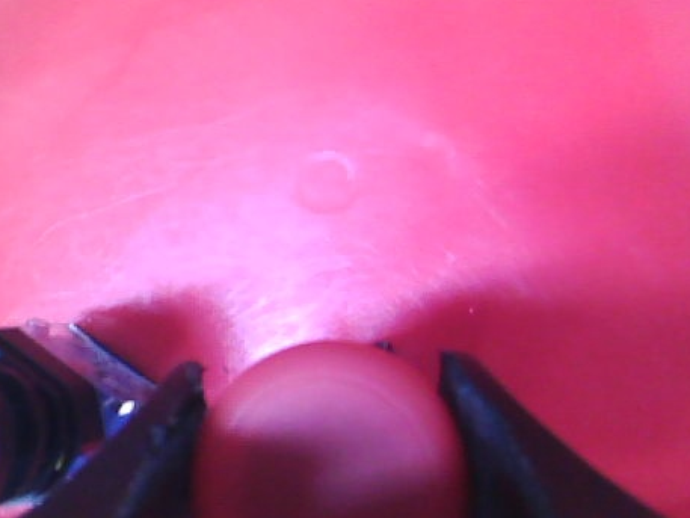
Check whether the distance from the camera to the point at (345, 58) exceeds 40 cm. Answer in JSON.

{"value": false}

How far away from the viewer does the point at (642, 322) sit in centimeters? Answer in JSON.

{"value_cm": 16.7}

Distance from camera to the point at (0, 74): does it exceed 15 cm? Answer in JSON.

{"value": true}

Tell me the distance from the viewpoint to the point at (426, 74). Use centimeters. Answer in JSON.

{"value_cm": 17.8}

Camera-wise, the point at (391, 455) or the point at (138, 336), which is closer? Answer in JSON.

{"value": "point at (391, 455)"}

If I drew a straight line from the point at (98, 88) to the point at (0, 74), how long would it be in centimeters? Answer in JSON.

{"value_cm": 3.0}

